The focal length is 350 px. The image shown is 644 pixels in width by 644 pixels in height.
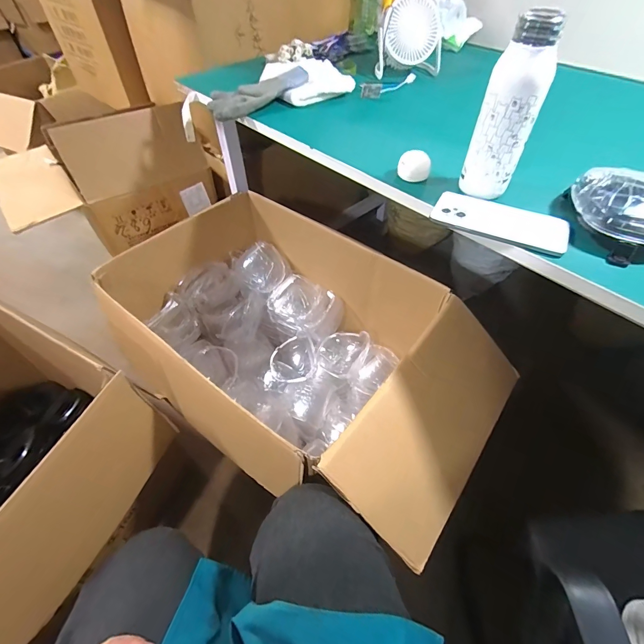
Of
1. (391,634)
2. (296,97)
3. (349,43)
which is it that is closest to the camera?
(391,634)

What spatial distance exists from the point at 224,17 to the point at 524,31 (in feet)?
2.555

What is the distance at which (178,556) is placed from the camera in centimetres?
52.4

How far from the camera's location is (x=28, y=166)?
41.34 inches

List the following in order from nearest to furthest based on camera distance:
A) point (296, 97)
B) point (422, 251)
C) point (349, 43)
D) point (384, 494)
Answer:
point (384, 494), point (296, 97), point (349, 43), point (422, 251)

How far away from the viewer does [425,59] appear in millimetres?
801

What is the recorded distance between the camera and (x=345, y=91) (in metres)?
0.736

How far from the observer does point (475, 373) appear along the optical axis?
2.149 ft

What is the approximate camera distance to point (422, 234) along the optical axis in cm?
147.1

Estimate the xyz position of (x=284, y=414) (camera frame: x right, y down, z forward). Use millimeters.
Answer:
(-88, 215, 809)

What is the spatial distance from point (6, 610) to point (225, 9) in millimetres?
1209

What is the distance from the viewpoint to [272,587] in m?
0.433

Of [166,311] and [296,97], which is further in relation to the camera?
[166,311]

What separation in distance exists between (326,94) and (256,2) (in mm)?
386

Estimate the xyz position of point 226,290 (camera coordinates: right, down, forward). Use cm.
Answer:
(-26.4, -8.7, 96.3)

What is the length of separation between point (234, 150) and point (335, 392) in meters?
0.718

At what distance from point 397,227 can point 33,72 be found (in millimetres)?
2164

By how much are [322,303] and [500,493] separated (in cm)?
87.7

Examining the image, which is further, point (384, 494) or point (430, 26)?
point (430, 26)

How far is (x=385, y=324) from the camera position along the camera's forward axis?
2.965 ft

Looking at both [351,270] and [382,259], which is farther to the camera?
[351,270]

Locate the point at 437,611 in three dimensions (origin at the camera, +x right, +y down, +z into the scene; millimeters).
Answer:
(245, 614, 741)

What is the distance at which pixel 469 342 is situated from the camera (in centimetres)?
66.9
